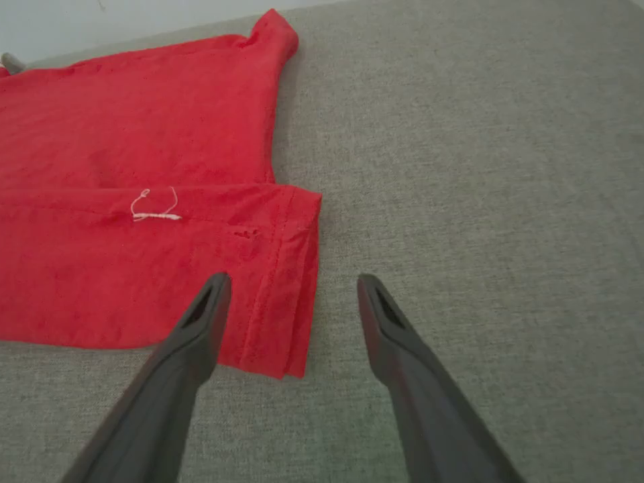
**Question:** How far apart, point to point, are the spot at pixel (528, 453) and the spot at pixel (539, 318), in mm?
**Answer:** 51 mm

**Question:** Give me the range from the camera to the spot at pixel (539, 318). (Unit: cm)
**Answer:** 14.3 cm

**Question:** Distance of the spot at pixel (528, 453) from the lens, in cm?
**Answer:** 12.4 cm

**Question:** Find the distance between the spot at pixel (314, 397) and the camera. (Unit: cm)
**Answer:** 13.2 cm

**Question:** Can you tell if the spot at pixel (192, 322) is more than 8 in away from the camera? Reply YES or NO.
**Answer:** NO

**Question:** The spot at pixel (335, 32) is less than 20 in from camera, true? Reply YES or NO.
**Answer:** YES

